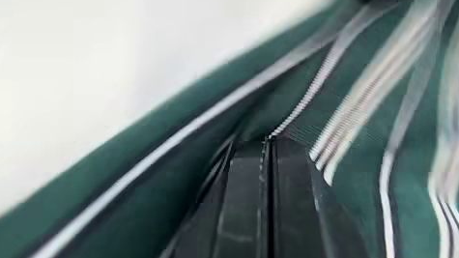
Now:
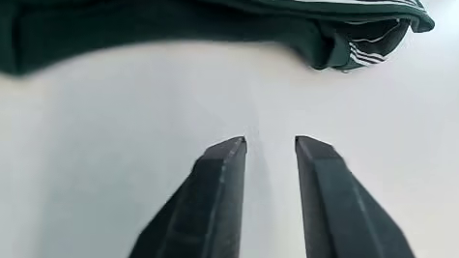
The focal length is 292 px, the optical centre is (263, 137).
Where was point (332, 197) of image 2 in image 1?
on the gripper
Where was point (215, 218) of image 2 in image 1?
on the gripper
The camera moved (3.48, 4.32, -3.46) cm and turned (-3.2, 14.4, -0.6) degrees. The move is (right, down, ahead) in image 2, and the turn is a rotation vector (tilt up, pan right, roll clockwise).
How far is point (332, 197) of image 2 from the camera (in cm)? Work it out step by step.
Match in image 1: it moves with the camera, so can't triangulate
Estimated depth: about 6.4 cm
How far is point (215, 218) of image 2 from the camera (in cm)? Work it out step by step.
Match in image 1: it moves with the camera, so can't triangulate
Estimated depth: about 6.1 cm
